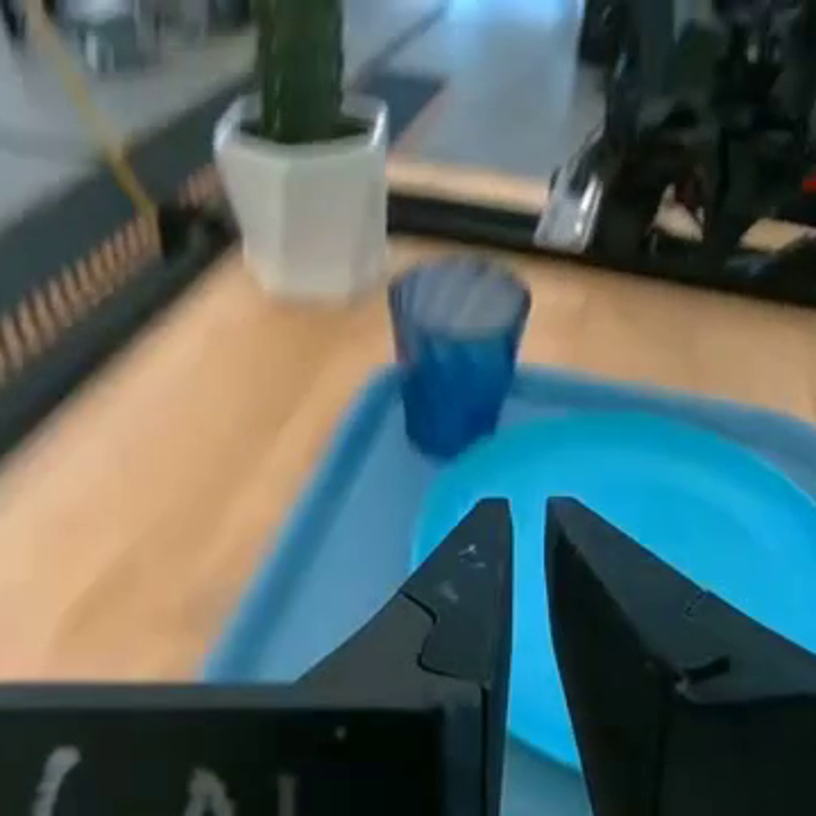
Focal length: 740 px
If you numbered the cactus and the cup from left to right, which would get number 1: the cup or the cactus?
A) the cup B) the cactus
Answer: B
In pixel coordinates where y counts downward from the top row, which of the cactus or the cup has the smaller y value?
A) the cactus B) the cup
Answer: A
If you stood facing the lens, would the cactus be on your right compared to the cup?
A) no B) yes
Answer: B
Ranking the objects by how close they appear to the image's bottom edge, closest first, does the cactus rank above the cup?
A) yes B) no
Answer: B
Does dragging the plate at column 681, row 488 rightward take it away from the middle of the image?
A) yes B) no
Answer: A
